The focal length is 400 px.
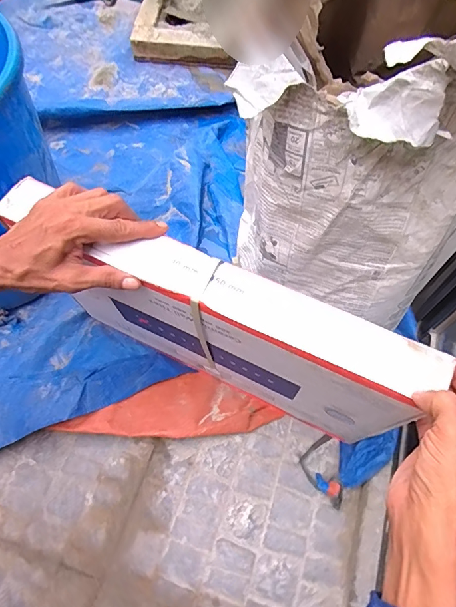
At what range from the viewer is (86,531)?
54.2 centimetres

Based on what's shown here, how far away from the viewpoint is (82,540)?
1.762 feet

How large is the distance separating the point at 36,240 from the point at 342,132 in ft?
0.928

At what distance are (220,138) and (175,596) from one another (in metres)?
0.817

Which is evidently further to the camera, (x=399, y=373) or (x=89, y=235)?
(x=89, y=235)

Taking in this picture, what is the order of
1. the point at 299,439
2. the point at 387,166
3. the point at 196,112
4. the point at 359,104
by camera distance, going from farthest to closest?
the point at 196,112, the point at 299,439, the point at 387,166, the point at 359,104

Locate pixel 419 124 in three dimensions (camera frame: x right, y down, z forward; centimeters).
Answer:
(14.0, -13.0, 29.2)

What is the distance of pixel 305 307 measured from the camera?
35.8cm

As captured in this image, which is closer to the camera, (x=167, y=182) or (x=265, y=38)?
(x=265, y=38)

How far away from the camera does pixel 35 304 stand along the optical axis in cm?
70.0

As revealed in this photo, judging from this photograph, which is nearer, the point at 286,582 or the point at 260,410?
the point at 286,582

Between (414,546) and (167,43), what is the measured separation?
3.548 ft

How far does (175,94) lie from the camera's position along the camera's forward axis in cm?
97.1

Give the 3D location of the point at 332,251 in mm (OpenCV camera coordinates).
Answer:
(118, -58, 449)

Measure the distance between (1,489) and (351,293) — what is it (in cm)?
55.1

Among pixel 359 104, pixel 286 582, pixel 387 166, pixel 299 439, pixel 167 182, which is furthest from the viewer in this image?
pixel 167 182

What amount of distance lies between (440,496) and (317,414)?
0.265 metres

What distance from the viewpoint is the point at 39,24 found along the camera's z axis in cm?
106.4

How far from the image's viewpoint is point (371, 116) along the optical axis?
12.36 inches

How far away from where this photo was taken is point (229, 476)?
57.5cm

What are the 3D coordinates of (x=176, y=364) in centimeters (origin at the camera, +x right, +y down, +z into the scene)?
(-8.3, 9.9, 65.1)

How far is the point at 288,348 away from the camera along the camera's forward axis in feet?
1.156

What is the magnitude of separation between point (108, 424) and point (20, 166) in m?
0.368
